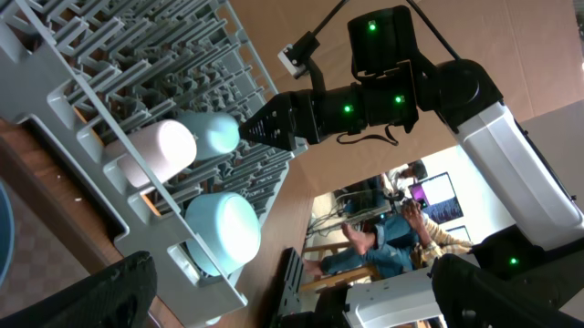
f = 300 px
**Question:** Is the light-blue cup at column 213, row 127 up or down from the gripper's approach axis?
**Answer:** It's down in the gripper's frame.

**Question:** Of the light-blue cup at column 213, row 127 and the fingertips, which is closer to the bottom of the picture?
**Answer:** The fingertips are nearer the bottom of the picture than the light-blue cup at column 213, row 127.

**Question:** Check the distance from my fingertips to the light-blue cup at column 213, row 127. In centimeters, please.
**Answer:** The light-blue cup at column 213, row 127 is 34.3 cm away.

